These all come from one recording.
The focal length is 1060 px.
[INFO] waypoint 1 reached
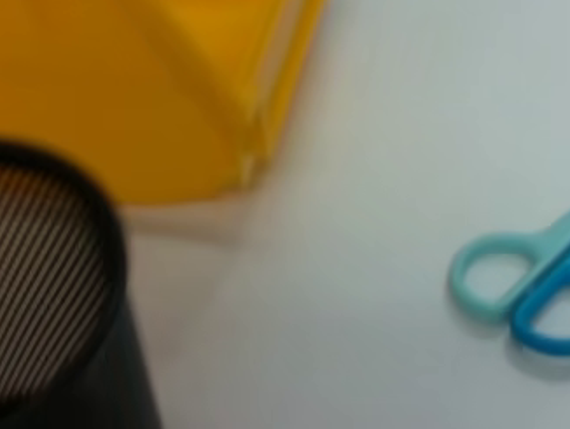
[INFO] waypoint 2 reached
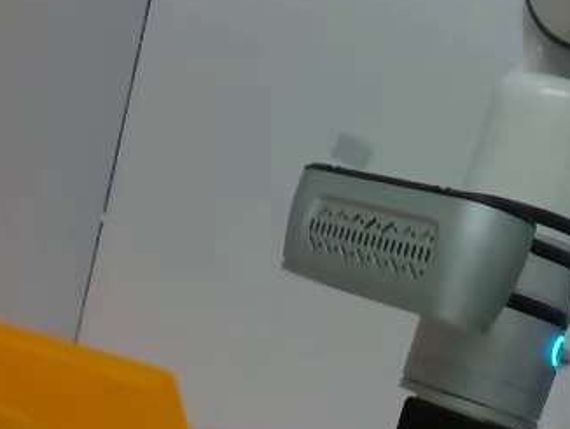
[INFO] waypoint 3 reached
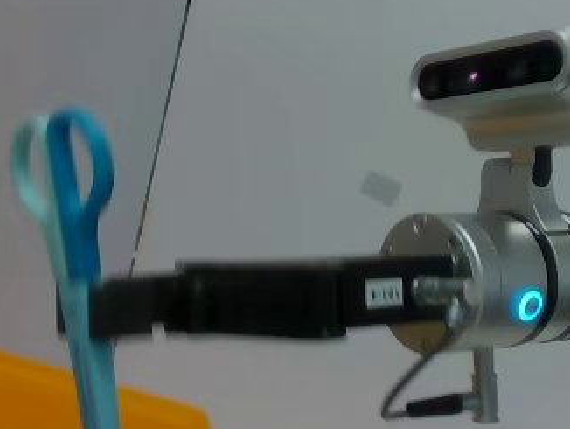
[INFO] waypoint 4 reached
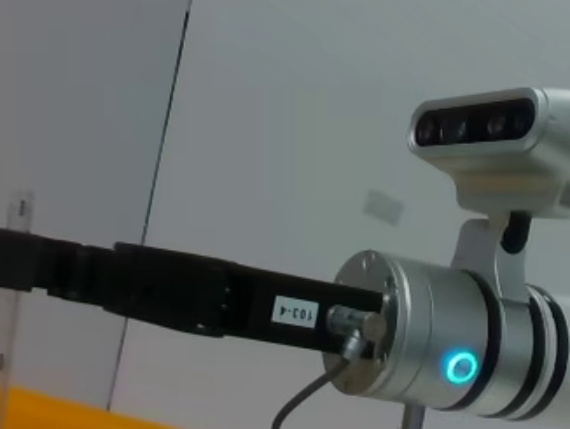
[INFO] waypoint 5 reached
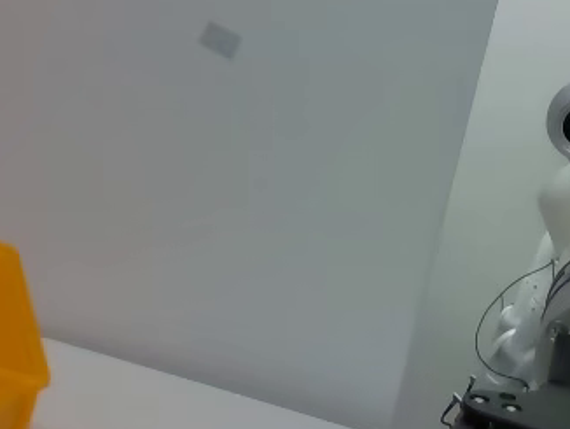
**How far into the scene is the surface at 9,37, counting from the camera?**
approximately 0.841 metres

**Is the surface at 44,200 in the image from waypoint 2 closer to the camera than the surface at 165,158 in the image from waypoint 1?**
no

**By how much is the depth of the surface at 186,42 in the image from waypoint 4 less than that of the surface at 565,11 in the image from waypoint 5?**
1.362 metres

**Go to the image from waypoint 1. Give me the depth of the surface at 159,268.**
approximately 0.346 metres

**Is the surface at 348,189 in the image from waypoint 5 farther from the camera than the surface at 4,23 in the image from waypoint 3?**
yes

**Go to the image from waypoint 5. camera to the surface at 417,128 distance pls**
approximately 0.803 metres

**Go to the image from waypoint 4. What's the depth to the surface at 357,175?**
approximately 0.841 metres

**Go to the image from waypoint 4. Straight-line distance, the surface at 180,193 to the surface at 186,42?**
approximately 0.125 metres

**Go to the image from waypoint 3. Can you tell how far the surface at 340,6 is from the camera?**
approximately 0.857 metres

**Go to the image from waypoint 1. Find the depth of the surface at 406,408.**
approximately 0.303 metres

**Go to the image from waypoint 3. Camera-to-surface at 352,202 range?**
approximately 0.848 metres

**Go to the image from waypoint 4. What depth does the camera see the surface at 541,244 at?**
approximately 0.802 metres

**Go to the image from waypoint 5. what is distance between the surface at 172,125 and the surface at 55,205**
approximately 0.113 metres

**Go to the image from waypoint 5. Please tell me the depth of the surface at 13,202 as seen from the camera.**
approximately 0.850 metres

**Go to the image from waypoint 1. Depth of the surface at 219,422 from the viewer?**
approximately 0.305 metres

